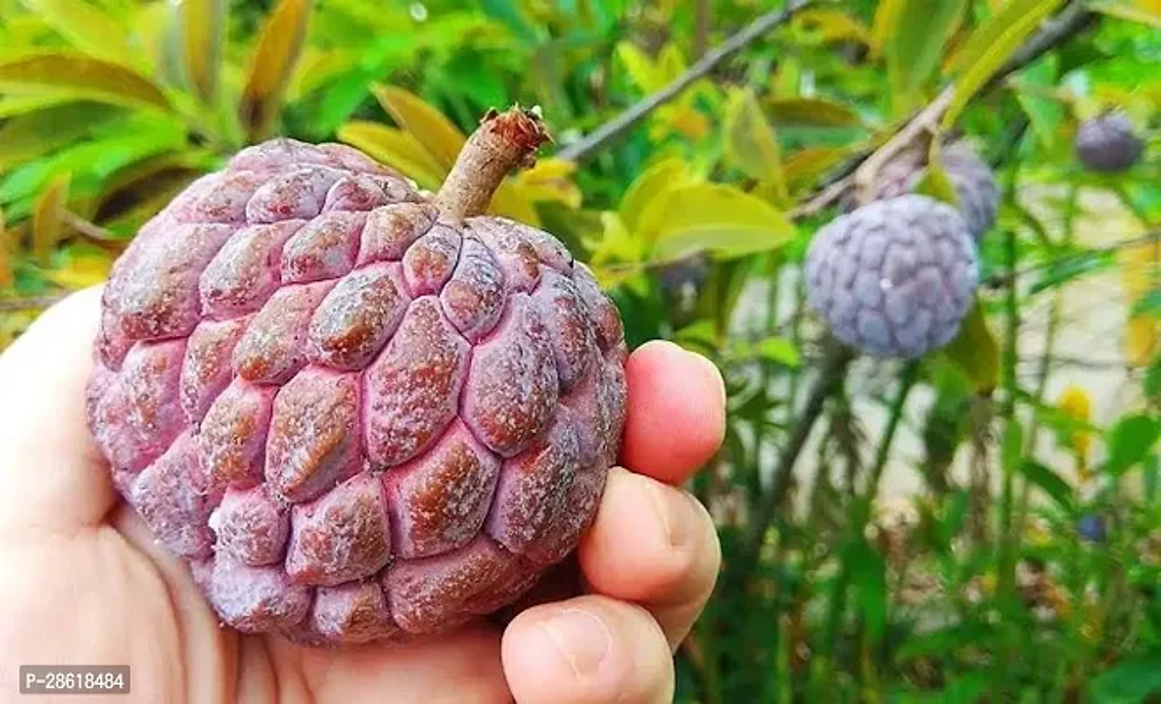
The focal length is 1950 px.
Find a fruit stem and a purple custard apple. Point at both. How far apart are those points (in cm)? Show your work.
Fruit stem: at (491, 161), depth ≈ 29.4 cm
Purple custard apple: at (357, 388), depth ≈ 26.6 cm
Gap in the image plane ≈ 3.8 cm
Depth gap = 29.4 − 26.6 = 2.8 cm
Distance = √(gap in the image plane² + depth gap²) = √(3.8² + 2.8²) = 4.7 cm
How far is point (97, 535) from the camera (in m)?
0.321
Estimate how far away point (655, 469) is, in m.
0.307
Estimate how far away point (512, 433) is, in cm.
26.6
